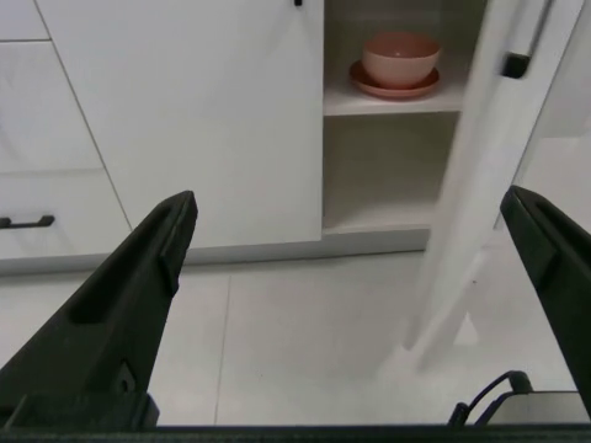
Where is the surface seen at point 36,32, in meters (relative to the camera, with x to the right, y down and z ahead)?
(-0.361, -0.265, 0.595)

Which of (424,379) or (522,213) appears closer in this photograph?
(522,213)

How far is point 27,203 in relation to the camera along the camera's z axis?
783 millimetres

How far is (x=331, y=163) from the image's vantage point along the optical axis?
1.021 metres

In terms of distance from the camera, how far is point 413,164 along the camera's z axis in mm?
1003

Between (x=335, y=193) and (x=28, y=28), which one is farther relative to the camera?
(x=335, y=193)

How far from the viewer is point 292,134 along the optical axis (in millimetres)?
712

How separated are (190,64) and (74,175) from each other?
0.302 meters

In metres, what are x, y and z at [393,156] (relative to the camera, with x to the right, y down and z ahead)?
(0.256, -0.166, 1.027)

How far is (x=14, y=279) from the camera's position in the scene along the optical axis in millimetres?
953

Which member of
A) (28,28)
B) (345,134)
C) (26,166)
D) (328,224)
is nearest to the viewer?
(28,28)

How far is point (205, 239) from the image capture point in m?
0.850

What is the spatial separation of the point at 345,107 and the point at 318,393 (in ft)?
1.698

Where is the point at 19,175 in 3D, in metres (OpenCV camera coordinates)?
(-0.482, -0.081, 0.744)

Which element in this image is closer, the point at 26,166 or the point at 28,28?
the point at 28,28

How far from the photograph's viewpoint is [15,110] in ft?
2.188

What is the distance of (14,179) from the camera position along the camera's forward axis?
750 millimetres

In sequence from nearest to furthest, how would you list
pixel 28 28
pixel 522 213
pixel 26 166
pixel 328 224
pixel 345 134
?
pixel 522 213 < pixel 28 28 < pixel 26 166 < pixel 328 224 < pixel 345 134

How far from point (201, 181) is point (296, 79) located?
25.8cm

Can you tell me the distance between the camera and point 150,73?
63.3 centimetres

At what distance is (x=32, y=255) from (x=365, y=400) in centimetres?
72.6

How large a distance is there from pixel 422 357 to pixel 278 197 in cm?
42.2

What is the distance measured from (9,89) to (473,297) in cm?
93.0
